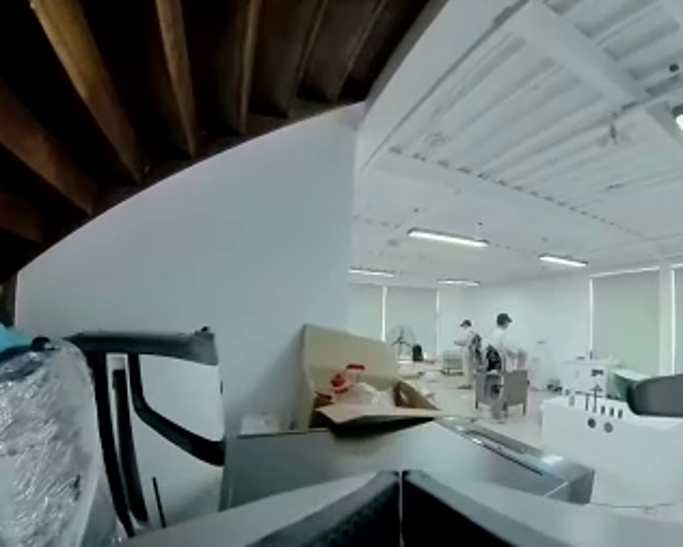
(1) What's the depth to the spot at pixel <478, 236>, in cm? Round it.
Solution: About 432 cm.
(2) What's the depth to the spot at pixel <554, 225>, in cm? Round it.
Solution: About 368 cm.
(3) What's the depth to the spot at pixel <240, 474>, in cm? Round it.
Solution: About 55 cm.
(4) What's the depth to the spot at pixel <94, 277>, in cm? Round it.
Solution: About 143 cm.
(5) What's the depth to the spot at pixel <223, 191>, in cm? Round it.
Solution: About 166 cm.
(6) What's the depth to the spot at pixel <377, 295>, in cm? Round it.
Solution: About 555 cm.
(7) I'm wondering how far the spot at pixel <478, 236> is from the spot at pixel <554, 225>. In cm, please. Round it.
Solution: Roughly 104 cm.
